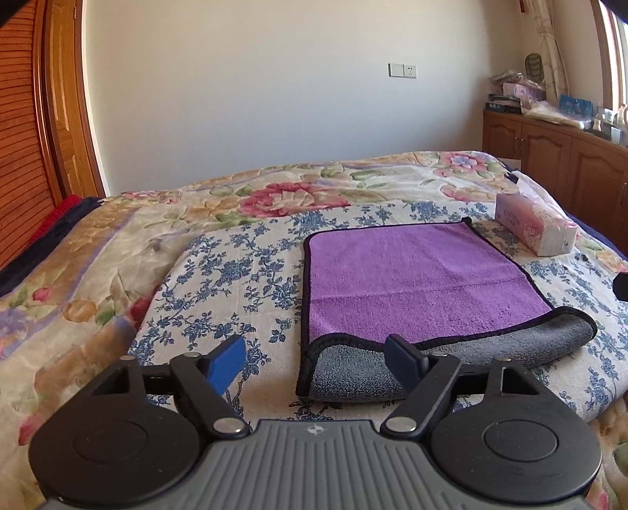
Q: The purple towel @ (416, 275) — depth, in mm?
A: 336 mm
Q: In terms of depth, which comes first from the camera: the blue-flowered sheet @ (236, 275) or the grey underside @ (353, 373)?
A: The grey underside
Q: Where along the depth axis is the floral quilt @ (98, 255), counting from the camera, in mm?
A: 472 mm
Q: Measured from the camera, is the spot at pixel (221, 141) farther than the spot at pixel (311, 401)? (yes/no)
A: Yes
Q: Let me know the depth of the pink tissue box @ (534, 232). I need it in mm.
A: 356 mm
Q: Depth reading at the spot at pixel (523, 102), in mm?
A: 1128 mm
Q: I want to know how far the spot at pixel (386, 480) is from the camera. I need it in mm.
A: 43 mm
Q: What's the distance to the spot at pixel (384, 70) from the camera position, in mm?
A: 1332 mm
